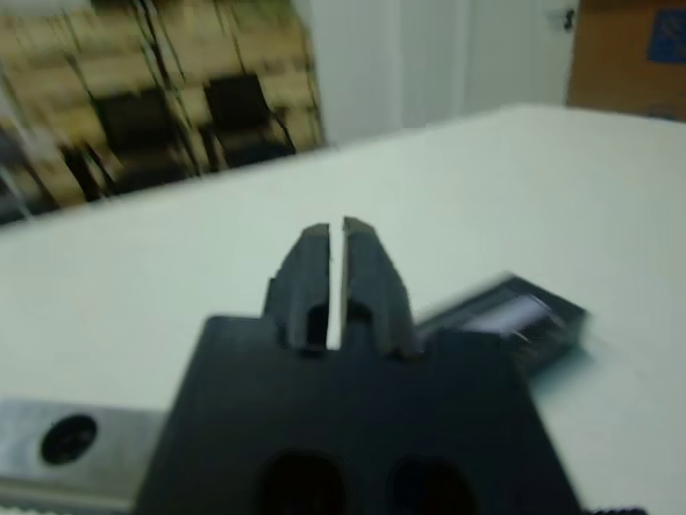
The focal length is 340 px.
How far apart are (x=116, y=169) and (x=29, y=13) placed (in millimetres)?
1206

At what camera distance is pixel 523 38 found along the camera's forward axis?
2198 millimetres

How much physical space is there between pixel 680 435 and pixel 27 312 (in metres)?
0.482

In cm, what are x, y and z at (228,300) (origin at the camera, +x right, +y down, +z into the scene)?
(-9.9, 3.7, 29.3)

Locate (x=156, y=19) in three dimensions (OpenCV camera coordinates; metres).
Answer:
(-1.336, -1.709, 2.401)

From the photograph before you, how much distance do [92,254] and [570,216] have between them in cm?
53.9

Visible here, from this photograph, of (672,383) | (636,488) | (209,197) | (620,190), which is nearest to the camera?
(636,488)

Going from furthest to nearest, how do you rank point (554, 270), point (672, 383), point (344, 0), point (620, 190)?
point (344, 0) > point (620, 190) > point (554, 270) > point (672, 383)

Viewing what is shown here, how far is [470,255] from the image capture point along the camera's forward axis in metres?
0.311

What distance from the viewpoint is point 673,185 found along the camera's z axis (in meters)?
0.391

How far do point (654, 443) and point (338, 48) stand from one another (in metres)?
2.901

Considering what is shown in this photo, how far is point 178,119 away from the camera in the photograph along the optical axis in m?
2.601

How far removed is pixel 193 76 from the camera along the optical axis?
2.603 m

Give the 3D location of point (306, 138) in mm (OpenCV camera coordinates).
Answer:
(-328, -1061, 3063)

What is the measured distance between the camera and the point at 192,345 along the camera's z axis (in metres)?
0.247

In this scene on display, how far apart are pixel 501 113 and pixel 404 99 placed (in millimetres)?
2151

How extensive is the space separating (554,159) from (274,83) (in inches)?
108.53

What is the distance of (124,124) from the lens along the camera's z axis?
83.30 inches

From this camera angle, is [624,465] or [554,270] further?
[554,270]

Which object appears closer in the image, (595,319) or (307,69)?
(595,319)

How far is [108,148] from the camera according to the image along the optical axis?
222.9 cm

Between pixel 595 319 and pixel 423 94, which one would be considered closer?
pixel 595 319

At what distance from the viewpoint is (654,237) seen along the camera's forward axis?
302mm
